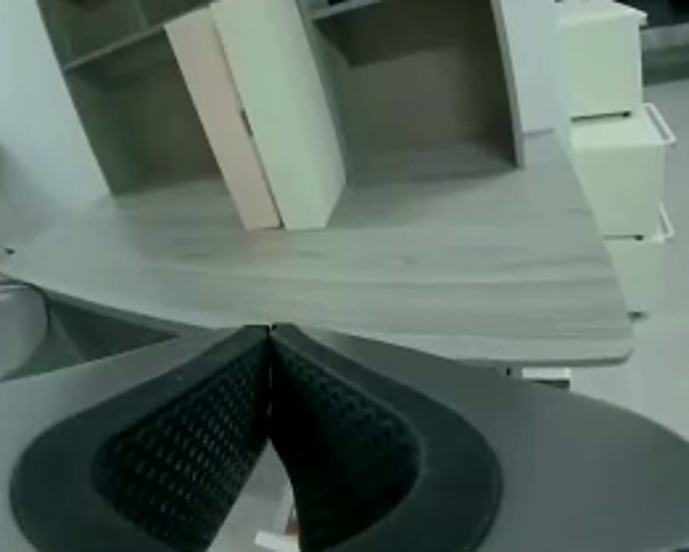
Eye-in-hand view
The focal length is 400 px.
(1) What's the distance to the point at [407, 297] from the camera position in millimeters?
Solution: 406
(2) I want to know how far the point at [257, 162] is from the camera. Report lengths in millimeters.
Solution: 512
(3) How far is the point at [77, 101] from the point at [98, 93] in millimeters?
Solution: 60
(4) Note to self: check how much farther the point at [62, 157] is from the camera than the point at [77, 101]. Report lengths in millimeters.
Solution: 307
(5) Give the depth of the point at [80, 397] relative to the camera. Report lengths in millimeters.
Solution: 69
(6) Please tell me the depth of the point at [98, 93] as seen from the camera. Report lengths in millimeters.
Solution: 753
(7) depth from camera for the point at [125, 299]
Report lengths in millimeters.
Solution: 505
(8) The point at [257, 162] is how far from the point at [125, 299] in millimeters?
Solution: 259
